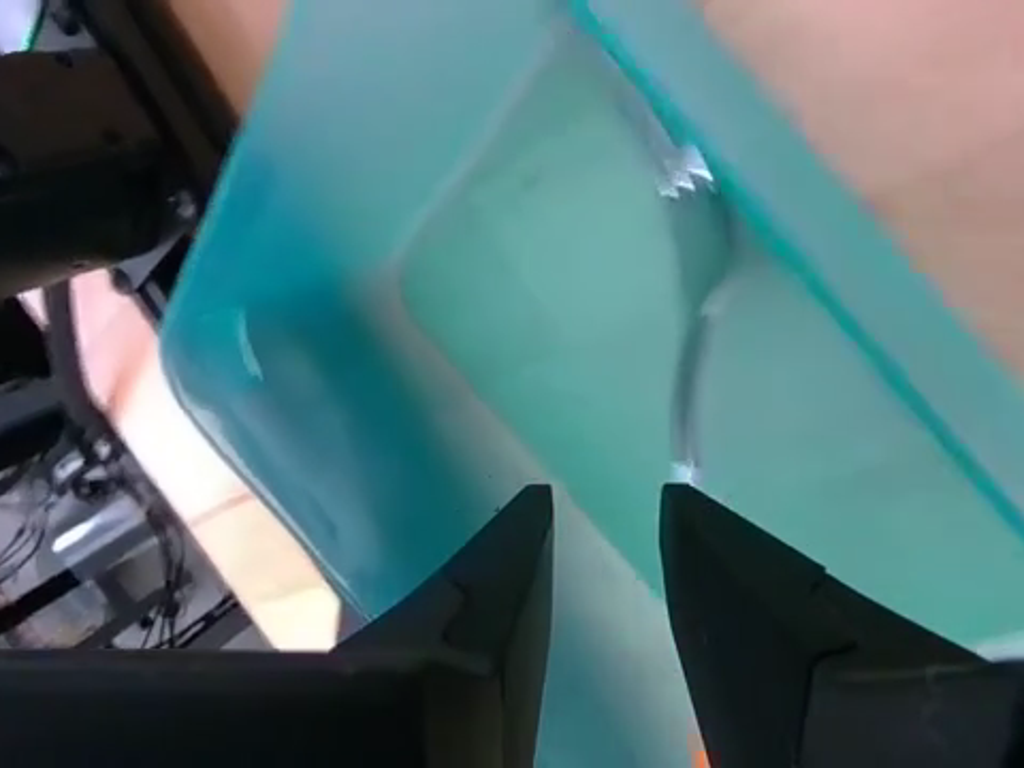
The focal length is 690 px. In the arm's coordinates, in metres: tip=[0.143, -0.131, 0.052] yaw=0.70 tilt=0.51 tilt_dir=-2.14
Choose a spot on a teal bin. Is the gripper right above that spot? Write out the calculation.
Teal bin: pixel (489, 278)
Where the gripper would land: (717, 353)
Offset right in the picture ≈ -0.061 m
Offset up in the picture ≈ 0.010 m
Picture right, in the arm's axes = (cos(yaw), sin(yaw)) = (cos(0.70), sin(0.70)) = (0.765, 0.644)
Picture up, in the arm's axes = (-sin(yaw), cos(yaw)) = (-0.644, 0.765)
Move = offset right × picture right + offset up × picture up = -0.061 × (0.765, 0.644) + 0.010 × (-0.644, 0.765) = (-0.053, -0.032) m
Goal = tip + move = (0.143, -0.131) + (-0.053, -0.032) = (0.090, -0.163) m
Length of the move = √((-0.053)² + (-0.032)²) = 0.062 m
Lined up (within 0.02 m)? 0.062 ≥ 0.02, so no
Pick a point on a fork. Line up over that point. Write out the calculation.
Fork: pixel (690, 235)
Where the gripper would land: (717, 353)
Offset right in the picture ≈ -0.010 m
Offset up in the picture ≈ 0.027 m
Picture right, in the arm's axes = (cos(yaw), sin(yaw)) = (cos(0.70), sin(0.70)) = (0.765, 0.644)
Picture up, in the arm's axes = (-sin(yaw), cos(yaw)) = (-0.644, 0.765)
Move = offset right × picture right + offset up × picture up = -0.010 × (0.765, 0.644) + 0.027 × (-0.644, 0.765) = (-0.025, 0.014) m
Goal = tip + move = (0.143, -0.131) + (-0.025, 0.014) = (0.118, -0.117) m
Length of the move = √((-0.025)² + 0.014²) = 0.029 m
Lined up before the move (within 0.02 m)? 0.029 ≥ 0.02, so no
